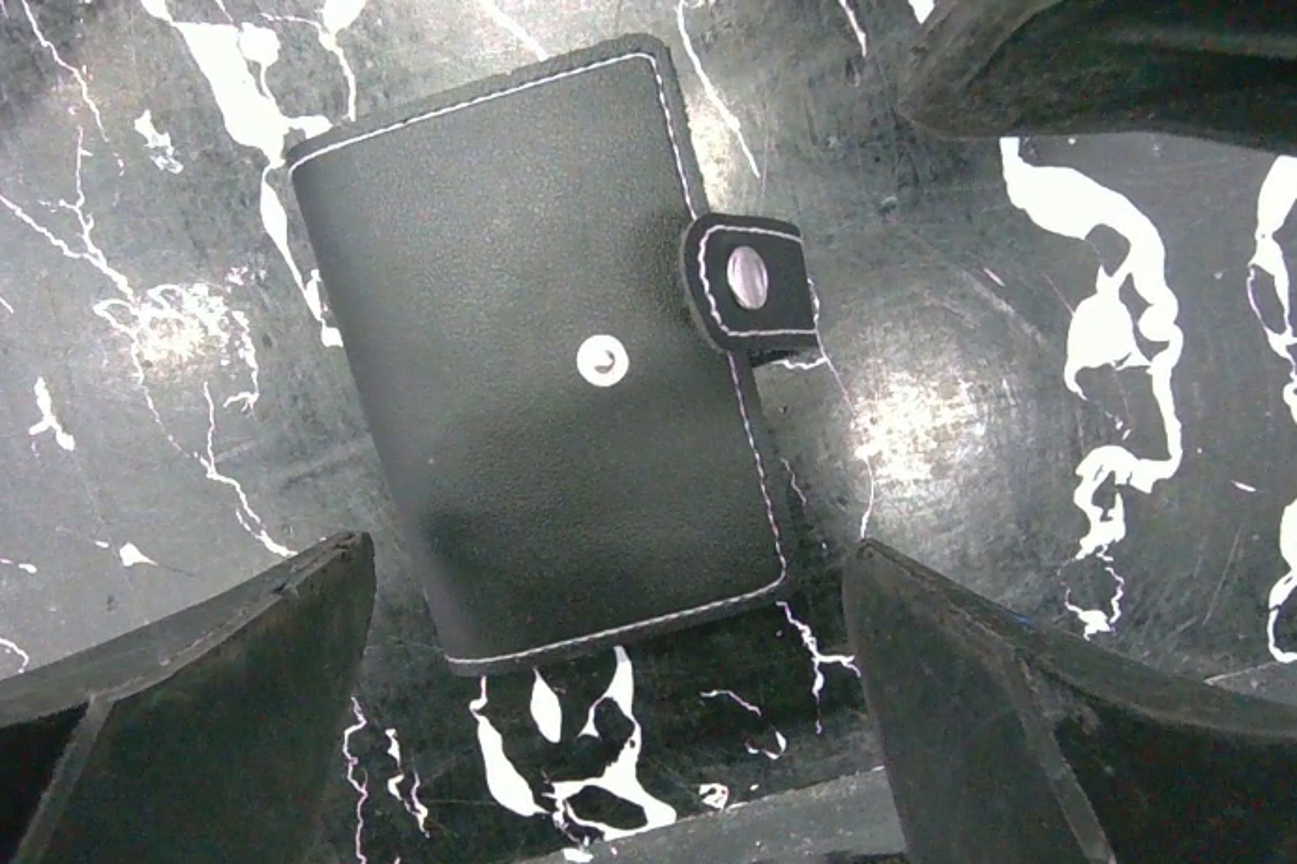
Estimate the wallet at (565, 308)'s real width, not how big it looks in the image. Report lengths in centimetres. 8.4
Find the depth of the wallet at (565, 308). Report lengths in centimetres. 14.3
